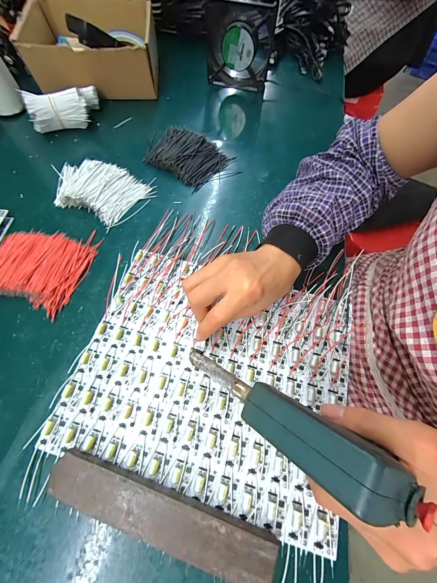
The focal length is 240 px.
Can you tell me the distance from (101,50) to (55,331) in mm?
477

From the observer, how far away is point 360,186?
29.3 cm

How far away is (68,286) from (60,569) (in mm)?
265

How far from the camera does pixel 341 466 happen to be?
0.110 metres

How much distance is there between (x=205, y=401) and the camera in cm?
24.8

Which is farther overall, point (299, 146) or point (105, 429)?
point (299, 146)

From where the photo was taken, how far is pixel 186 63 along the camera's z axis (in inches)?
21.03

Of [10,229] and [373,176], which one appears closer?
[373,176]

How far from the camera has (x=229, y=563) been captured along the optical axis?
0.613 ft

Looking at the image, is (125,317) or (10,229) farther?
(10,229)

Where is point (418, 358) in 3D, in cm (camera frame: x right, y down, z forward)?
(16.5, 5.5, 19.4)

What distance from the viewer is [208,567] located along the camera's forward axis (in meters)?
0.185

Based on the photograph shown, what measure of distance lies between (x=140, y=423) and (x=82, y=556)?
10.4 cm

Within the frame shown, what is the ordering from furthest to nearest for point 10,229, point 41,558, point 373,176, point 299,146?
1. point 299,146
2. point 10,229
3. point 373,176
4. point 41,558

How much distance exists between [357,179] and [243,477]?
354 mm

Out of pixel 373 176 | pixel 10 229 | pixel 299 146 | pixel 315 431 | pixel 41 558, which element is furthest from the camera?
pixel 299 146

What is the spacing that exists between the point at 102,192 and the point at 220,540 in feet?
1.398

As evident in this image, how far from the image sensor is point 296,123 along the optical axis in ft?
1.531

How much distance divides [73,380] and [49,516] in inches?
4.44

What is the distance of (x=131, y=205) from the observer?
0.362 metres

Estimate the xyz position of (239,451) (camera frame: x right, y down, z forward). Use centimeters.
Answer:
(2.1, 15.7, 23.1)

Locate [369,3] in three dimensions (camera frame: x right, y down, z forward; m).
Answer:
(0.482, -0.921, 0.751)

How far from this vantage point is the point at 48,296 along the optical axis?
288 mm
